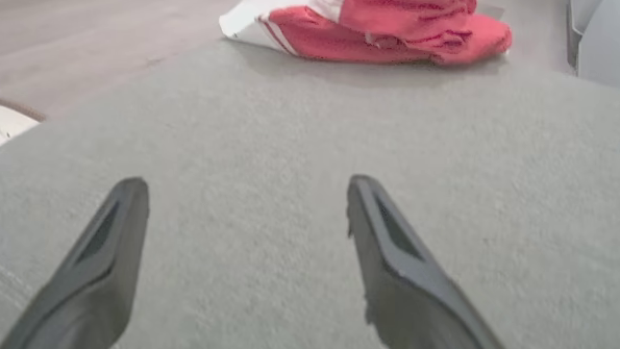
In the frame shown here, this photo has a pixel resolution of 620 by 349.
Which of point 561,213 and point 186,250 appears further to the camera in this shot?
point 561,213

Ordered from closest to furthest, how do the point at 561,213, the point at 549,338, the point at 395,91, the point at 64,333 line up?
the point at 64,333 < the point at 549,338 < the point at 561,213 < the point at 395,91

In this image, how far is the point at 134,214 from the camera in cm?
9.4

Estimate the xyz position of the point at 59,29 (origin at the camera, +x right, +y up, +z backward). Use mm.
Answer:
(-672, 391, -1288)

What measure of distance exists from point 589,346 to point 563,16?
2.524m

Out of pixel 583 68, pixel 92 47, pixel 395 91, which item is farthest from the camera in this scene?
pixel 583 68

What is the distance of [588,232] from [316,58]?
0.742 ft

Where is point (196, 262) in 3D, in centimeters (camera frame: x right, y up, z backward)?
(-5.1, -3.9, -22.5)

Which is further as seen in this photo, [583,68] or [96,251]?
[583,68]

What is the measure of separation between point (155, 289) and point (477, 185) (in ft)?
0.591

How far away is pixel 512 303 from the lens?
9.07 inches

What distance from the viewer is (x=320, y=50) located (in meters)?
0.405

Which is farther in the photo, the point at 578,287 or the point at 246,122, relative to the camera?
the point at 246,122

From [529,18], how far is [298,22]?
2171 millimetres

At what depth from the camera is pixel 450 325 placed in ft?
0.240

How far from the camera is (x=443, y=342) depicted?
72mm

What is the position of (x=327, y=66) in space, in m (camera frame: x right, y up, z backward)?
(0.014, 0.086, -0.406)

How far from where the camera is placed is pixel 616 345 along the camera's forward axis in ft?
0.725

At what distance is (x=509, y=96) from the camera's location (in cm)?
40.5

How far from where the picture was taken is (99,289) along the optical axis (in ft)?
0.244

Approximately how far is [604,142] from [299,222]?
0.757 feet

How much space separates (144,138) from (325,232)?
4.86 inches

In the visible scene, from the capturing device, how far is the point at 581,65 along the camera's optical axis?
1.370 meters
